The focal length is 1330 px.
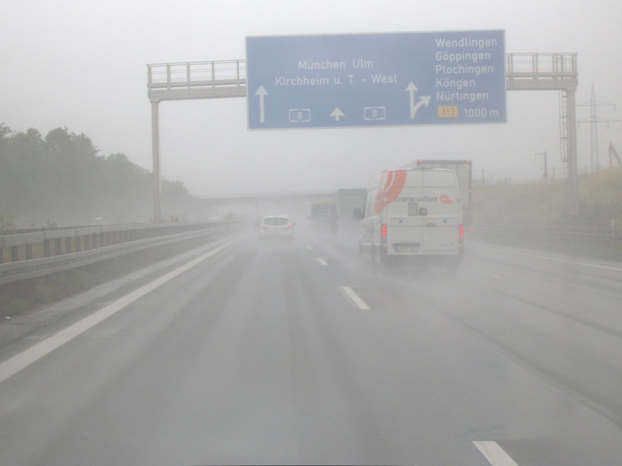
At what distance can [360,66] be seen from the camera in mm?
66526

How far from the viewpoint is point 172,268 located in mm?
66524

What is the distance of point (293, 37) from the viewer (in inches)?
2616

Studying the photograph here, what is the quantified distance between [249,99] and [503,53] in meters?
12.9

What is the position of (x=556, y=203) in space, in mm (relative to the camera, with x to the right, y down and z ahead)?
(12205, -1442, 66473)

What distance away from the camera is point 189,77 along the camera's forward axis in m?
66.3

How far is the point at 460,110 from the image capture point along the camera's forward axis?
66786 millimetres

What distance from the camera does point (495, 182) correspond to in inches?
2632

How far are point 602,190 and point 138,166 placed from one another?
2303 cm

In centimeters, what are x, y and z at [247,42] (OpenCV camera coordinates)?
(-317, -947, 6636)

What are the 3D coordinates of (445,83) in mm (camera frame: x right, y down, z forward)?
(6712, -7407, 66559)

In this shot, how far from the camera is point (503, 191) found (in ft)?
219

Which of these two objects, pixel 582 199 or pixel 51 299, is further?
pixel 582 199

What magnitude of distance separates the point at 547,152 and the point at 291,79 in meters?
13.3

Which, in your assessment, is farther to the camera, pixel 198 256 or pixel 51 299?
pixel 198 256

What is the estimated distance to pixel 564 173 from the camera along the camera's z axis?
66.4 m

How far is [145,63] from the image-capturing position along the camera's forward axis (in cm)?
6595

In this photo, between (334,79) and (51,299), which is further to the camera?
(334,79)

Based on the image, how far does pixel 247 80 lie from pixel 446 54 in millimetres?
9996

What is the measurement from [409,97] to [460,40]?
378 cm

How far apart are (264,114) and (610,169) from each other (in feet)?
56.9
